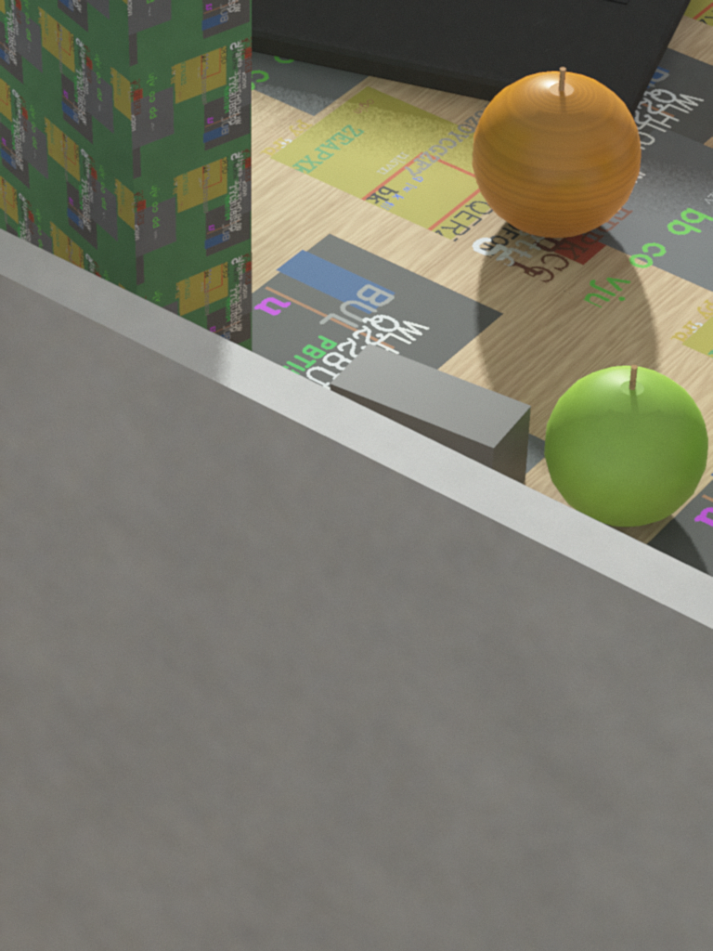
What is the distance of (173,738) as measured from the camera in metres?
1.154

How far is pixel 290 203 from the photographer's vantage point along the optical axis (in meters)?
1.327

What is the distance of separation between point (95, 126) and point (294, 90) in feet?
0.819

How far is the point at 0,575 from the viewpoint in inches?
45.98

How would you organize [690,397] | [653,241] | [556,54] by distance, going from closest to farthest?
1. [690,397]
2. [653,241]
3. [556,54]

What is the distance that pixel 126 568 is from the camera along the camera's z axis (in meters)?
1.113

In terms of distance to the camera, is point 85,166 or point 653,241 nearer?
point 85,166

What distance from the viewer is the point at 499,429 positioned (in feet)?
3.791

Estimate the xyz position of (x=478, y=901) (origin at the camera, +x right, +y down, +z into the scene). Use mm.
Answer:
(44, 152, 1088)

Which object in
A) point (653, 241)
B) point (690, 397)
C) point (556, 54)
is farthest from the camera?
point (556, 54)

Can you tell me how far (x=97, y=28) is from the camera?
3.695ft

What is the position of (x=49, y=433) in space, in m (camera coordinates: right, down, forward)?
(-0.110, -0.015, 1.098)

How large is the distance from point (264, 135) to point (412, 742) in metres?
0.396

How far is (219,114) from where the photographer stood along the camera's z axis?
1.159 metres

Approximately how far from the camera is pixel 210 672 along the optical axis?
1.116m

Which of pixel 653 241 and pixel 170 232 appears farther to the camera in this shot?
pixel 653 241

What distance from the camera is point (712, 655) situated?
94.3 centimetres

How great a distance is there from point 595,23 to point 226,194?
11.92 inches

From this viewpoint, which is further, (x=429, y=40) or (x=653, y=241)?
(x=429, y=40)

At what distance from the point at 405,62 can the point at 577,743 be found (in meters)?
0.478

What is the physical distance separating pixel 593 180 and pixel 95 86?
235 millimetres

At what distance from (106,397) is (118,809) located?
0.694ft

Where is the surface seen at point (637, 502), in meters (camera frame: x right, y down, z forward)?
(0.105, 0.010, 1.141)
